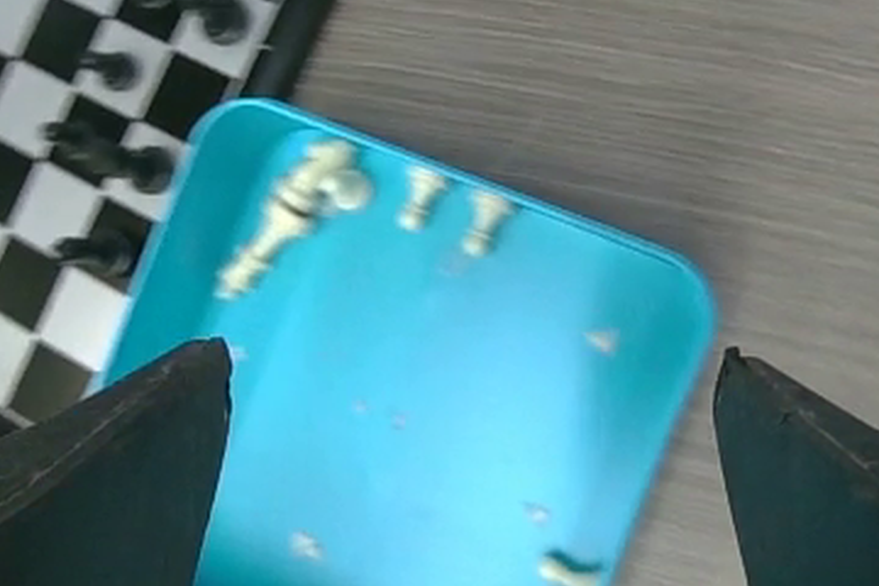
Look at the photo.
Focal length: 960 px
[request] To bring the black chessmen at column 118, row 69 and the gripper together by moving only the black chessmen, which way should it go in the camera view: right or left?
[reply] Right.
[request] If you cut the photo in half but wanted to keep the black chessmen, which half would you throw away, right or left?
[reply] Right.
